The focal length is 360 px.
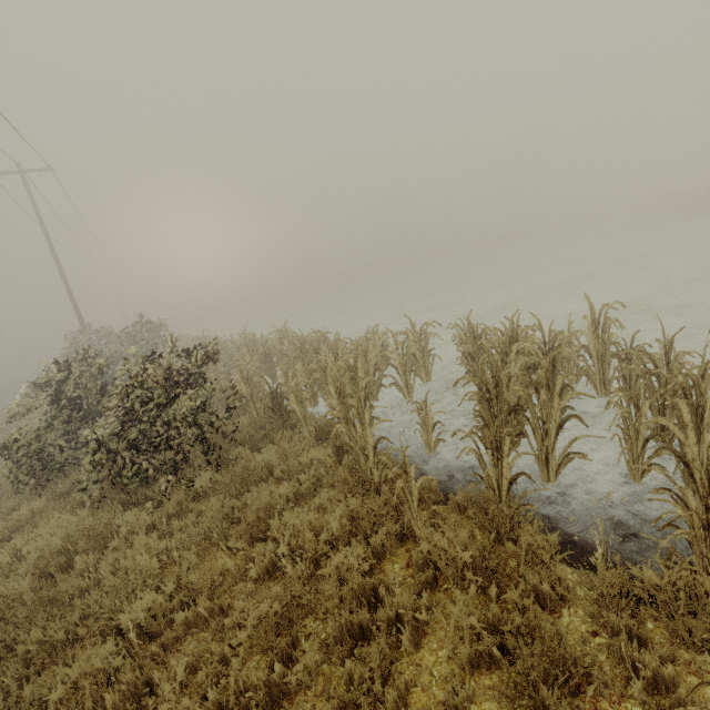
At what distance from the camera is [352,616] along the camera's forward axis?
3.33 m

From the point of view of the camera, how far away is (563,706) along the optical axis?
231cm

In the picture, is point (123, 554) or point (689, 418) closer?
point (689, 418)

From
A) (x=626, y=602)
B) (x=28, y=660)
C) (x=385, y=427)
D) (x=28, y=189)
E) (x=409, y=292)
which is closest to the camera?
(x=626, y=602)

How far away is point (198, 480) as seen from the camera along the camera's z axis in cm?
644

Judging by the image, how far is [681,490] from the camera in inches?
136

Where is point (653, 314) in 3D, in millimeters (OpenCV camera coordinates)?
(8810, -1193, 10461)

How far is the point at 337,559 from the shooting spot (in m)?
3.75

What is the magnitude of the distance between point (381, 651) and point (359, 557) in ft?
3.05

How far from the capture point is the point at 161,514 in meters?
5.84

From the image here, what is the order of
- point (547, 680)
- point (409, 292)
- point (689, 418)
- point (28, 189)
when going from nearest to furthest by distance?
1. point (547, 680)
2. point (689, 418)
3. point (28, 189)
4. point (409, 292)

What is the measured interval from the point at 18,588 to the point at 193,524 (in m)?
2.03

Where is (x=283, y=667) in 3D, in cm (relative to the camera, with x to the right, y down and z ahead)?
(-60, 262, 298)

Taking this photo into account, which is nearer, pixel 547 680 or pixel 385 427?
pixel 547 680

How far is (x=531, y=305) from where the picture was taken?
15.2 m

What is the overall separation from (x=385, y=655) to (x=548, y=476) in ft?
9.82

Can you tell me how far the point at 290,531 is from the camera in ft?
14.0

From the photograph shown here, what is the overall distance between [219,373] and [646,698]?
12163 millimetres

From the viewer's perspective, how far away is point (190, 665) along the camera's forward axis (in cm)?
342

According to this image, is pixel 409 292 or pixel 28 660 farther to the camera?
pixel 409 292

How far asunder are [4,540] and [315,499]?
6.37 m

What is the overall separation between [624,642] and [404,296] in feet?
88.9

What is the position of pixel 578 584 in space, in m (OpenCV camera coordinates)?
(2.00, 2.05, 3.18)
